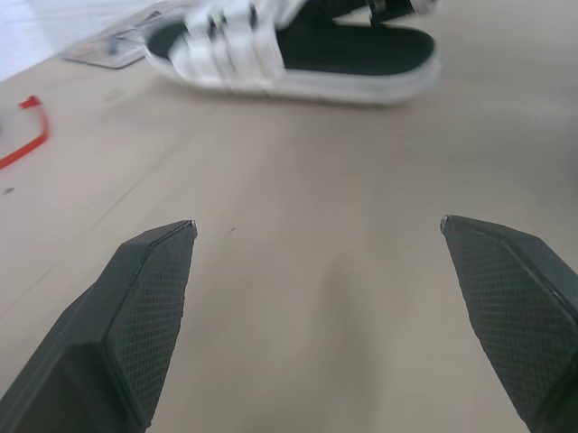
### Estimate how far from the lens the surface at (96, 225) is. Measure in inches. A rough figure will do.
Somewhere near 10 inches.

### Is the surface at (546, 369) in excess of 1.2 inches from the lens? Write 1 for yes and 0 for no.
1

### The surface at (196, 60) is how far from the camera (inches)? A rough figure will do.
Looks like 12 inches.

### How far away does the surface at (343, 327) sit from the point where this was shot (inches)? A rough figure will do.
That's 6 inches.

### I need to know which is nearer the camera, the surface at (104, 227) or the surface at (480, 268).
Closer: the surface at (480, 268)

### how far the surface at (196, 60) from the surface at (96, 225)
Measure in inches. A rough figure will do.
approx 6 inches

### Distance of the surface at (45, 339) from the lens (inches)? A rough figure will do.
2 inches, roughly.

